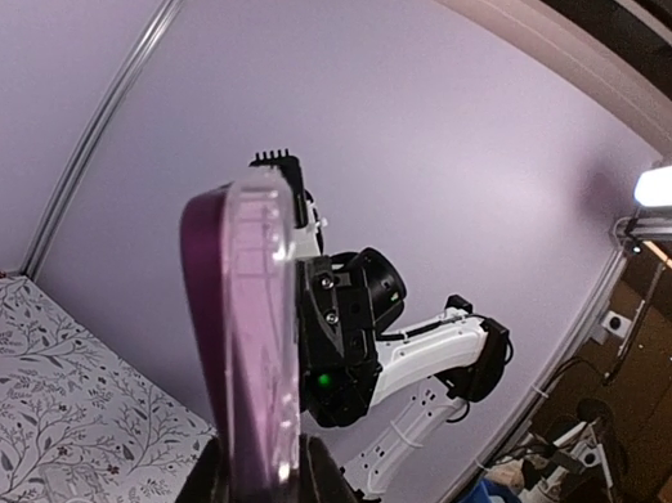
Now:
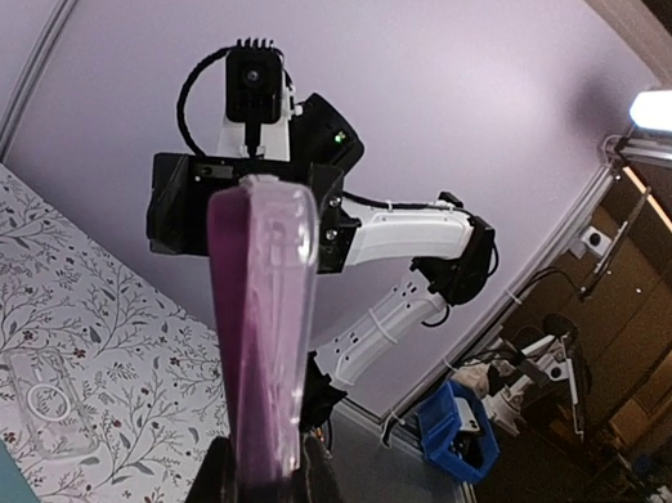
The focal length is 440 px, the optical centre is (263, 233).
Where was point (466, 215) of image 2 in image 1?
[479, 320]
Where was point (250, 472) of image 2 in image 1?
on the gripper
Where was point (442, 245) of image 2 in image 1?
[458, 357]
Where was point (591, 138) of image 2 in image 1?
[601, 224]
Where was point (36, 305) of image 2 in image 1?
[70, 422]
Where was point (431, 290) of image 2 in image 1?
[451, 395]
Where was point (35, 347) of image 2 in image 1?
[69, 463]
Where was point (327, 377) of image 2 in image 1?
[360, 492]
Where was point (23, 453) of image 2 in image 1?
out of view
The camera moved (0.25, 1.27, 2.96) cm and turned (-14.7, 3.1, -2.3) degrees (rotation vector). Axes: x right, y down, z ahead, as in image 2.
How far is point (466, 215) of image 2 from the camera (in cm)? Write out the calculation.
Match in image 1: (479, 320)
Lens distortion: too large to triangulate
Depth by eye ≈ 50.2 cm
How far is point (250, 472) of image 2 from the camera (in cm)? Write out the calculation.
Match in image 1: it moves with the camera, so can't triangulate
Depth by eye ≈ 7.4 cm
